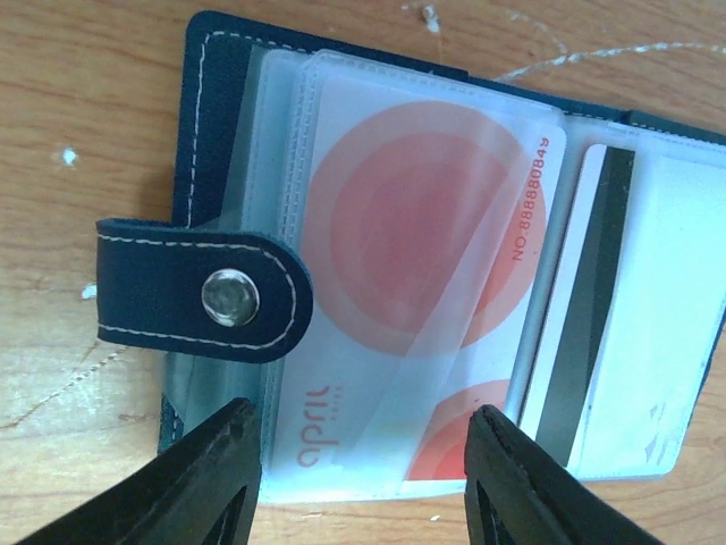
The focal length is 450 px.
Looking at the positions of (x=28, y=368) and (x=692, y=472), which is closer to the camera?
(x=28, y=368)

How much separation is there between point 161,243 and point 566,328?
93 millimetres

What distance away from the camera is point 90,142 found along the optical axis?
0.086 meters

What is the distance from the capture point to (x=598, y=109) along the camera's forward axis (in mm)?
110

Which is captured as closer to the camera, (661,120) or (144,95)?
(144,95)

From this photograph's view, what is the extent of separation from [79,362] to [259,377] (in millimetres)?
40

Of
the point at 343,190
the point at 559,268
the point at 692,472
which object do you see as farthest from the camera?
the point at 692,472

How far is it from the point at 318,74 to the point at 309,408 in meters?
0.065

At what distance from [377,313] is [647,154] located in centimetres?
7.4

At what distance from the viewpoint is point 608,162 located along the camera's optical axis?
0.334 feet

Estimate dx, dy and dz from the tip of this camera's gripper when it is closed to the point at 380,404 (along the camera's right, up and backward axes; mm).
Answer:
(2, 3, -1)

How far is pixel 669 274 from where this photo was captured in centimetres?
11.3

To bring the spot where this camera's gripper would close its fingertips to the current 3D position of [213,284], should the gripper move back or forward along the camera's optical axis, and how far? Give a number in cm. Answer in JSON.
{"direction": "back", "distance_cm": 2.4}

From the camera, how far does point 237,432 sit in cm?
7.9

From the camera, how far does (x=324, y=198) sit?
0.084 metres

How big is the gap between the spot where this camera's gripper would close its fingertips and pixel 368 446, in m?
0.007

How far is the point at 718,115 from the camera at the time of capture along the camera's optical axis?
4.84 inches

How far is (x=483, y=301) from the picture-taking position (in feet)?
0.322

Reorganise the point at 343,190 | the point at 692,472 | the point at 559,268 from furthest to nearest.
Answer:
1. the point at 692,472
2. the point at 559,268
3. the point at 343,190

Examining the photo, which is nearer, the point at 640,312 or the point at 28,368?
the point at 28,368

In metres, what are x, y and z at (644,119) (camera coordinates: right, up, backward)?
(0.074, 0.039, -0.114)

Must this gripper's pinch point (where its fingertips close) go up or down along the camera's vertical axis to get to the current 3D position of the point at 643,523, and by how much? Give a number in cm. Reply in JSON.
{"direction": "down", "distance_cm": 5.7}

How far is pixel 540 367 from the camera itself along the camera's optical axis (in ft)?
0.362

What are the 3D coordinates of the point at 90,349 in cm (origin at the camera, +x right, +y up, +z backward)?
(-5.9, -1.7, -9.5)

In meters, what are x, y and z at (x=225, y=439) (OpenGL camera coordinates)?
(-0.023, -0.028, -0.073)

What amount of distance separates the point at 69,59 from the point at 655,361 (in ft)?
0.503
